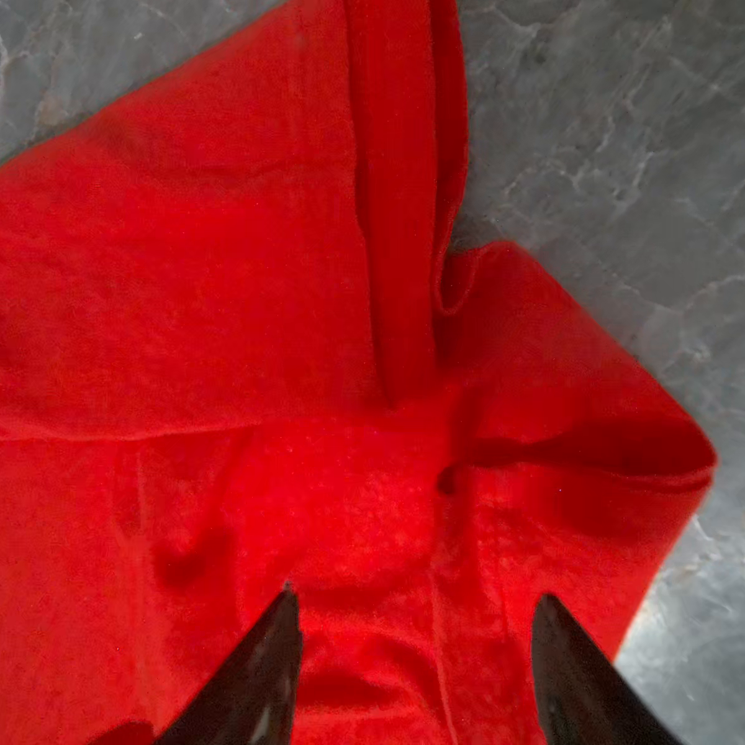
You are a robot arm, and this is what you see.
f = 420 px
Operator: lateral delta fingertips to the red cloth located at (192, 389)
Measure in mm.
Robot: left 71 mm
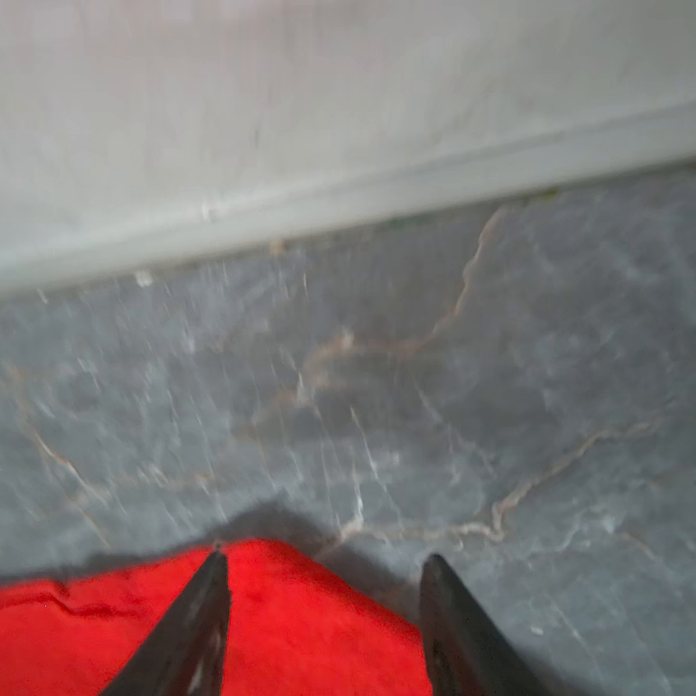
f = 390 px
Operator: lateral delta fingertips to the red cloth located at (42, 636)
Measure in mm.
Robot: left 120 mm
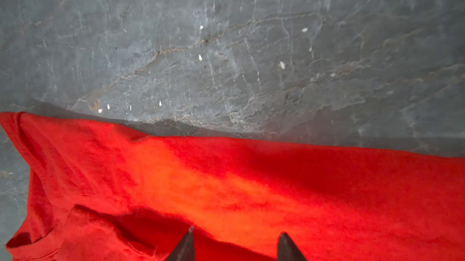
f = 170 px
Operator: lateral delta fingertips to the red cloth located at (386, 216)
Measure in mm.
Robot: right 98 mm
